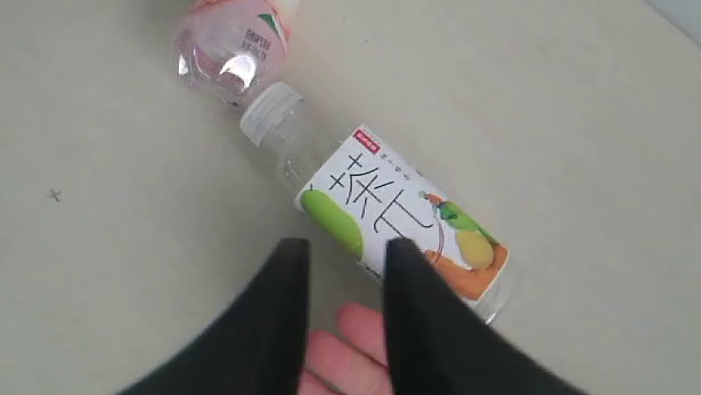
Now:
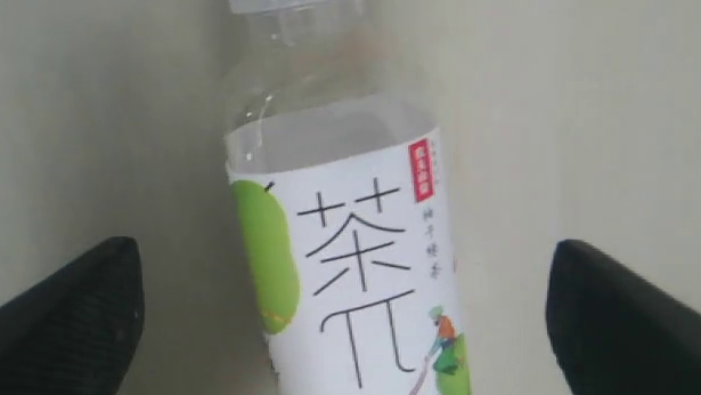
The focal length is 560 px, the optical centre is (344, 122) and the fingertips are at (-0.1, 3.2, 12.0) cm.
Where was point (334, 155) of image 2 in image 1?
[326, 158]
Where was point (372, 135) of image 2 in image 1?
[336, 142]
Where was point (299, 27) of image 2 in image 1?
[283, 128]
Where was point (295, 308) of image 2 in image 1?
[359, 230]
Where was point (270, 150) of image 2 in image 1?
[303, 175]
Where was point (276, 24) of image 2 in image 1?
[274, 133]
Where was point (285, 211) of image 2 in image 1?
[324, 192]
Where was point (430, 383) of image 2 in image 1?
[446, 226]
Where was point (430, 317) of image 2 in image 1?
[421, 197]
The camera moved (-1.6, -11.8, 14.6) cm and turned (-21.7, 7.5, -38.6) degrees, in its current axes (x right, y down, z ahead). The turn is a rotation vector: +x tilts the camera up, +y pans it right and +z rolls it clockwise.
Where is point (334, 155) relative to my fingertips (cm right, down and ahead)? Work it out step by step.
In image 1: (326, 158)
Lens distortion: small
Corrected for the turn = (326, 158) rotated by (21.7, -7.5, 38.6) degrees = (307, -91)
Shift in y = -91 - 155 = -246 px
Pixels from centre = -91 - 122 = -213 px
Depth = (focal length * move down - pixels from centre * move ahead) / shift = (560 * (-11.8) - (-213) * 14.6) / (-246) = (-6608 - (-3109.8)) / (-246) = -3498.2 / (-246) = 14.2 cm
Right of the camera = (x - centre x) * depth / focal length = (334 - 344) * 14.2 / 560 = -0.3 cm
Down from the camera = (y - centre y) * depth / focal length = (155 - 122) * 14.2 / 560 = 0.8 cm
From the fingertips = (right, down, depth) - fingertips = (-0.3, 0.8, 14.2) - (-0.1, 3.2, 12.0) = (-0.2, -2.4, 2.2) cm
Between the fingers? no
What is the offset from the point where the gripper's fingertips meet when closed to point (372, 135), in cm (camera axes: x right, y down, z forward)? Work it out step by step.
In image 1: (336, 142)
Lens distortion: small
Corrected for the turn = (336, 142) rotated by (21.7, -7.5, 38.6) degrees = (326, -98)
Shift in y = -98 - 135 = -233 px
Pixels from centre = -98 - 122 = -220 px
Depth = (focal length * move down - pixels from centre * move ahead) / shift = (560 * (-11.8) - (-220) * 14.6) / (-233) = (-6608 - (-3212)) / (-233) = -3396 / (-233) = 14.6 cm
Right of the camera = (x - centre x) * depth / focal length = (372 - 344) * 14.6 / 560 = 0.7 cm
Down from the camera = (y - centre y) * depth / focal length = (135 - 122) * 14.6 / 560 = 0.3 cm
From the fingertips = (right, down, depth) - fingertips = (0.7, 0.3, 14.6) - (-0.1, 3.2, 12.0) = (0.8, -2.9, 2.6) cm
Between the fingers? no
